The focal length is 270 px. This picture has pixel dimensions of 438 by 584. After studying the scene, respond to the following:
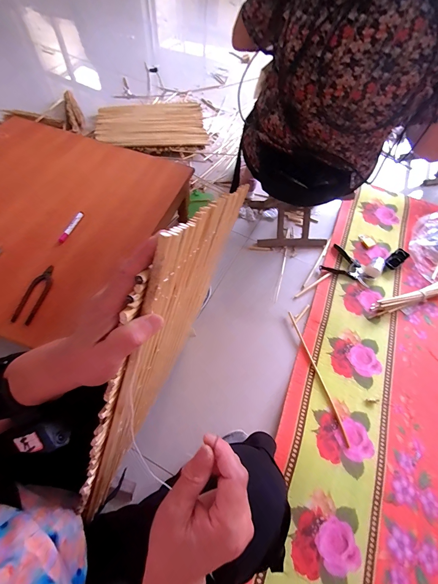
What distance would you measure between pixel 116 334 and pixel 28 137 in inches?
40.72

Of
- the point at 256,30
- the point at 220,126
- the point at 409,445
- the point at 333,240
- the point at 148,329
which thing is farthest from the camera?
the point at 220,126

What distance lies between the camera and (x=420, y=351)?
2.754ft

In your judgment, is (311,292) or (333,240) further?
(333,240)

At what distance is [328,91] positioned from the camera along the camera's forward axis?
1.808 ft

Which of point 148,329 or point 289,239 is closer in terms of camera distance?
point 148,329

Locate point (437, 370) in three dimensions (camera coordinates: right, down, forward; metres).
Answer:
(0.655, 0.234, 0.811)

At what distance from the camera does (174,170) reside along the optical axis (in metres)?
0.879

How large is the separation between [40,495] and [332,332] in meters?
0.798

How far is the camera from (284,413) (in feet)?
2.382

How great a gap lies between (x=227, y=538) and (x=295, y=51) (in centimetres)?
75.1

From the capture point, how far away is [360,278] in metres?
0.971

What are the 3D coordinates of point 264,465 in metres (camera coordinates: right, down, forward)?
(0.052, 0.200, 0.311)

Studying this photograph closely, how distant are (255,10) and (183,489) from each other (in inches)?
35.13

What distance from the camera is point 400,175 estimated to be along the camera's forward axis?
1411 millimetres

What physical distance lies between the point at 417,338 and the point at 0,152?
4.876 ft

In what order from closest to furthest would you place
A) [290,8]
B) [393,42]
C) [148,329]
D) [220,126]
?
[148,329], [393,42], [290,8], [220,126]

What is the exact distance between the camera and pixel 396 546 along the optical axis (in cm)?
60.9

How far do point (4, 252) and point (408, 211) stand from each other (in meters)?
1.431

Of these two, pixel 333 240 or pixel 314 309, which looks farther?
pixel 333 240

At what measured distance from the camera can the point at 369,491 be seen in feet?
2.143

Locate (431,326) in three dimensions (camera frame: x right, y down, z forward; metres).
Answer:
(0.703, 0.112, 0.895)

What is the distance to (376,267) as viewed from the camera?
3.145 feet
